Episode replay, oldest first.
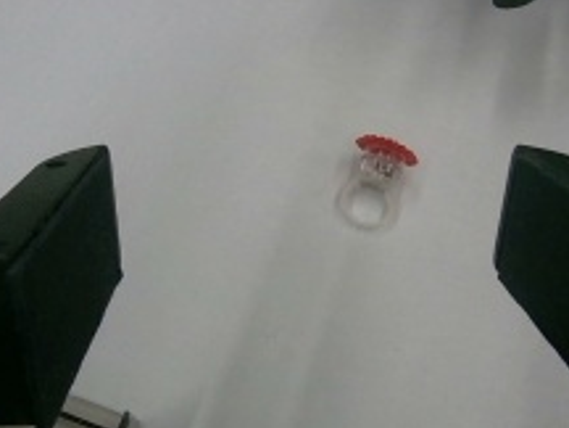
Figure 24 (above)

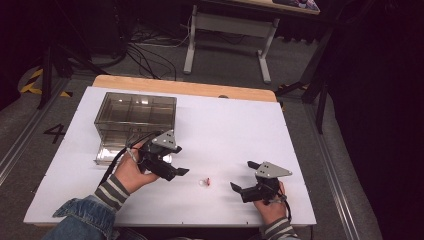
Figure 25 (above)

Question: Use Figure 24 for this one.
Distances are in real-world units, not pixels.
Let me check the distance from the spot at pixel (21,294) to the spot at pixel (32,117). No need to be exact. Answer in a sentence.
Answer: The real-world distance between the spot at pixel (21,294) and the spot at pixel (32,117) is approximately 18 cm.

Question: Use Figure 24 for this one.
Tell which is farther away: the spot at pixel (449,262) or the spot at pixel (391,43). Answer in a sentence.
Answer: Of the spot at pixel (449,262) and the spot at pixel (391,43), the more remote from the camera is the spot at pixel (391,43).

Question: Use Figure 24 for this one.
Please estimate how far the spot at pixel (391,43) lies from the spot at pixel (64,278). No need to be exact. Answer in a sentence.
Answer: The estimated distance from the spot at pixel (64,278) to the spot at pixel (391,43) is 21 cm.

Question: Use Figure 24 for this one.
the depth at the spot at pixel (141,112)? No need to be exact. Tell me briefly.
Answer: The spot at pixel (141,112) sits 23 cm from the camera.

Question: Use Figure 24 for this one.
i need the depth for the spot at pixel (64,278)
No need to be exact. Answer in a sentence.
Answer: The distance from the camera to the spot at pixel (64,278) is 8 cm.

